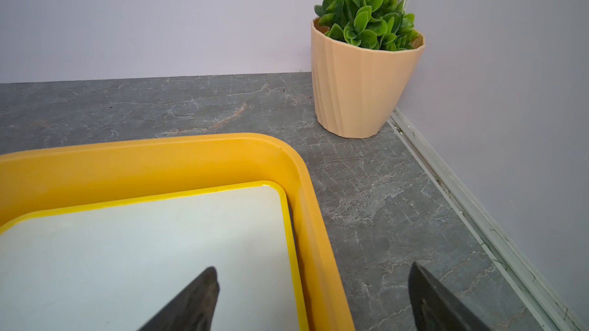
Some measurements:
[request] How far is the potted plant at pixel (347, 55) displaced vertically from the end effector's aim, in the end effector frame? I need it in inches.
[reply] up: 3.0
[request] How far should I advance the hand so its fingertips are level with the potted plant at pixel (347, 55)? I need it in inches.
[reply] 7.4
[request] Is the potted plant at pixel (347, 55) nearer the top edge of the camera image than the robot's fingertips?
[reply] yes
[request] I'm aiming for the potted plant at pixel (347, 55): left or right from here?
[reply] right
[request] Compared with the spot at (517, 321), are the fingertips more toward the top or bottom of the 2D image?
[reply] top
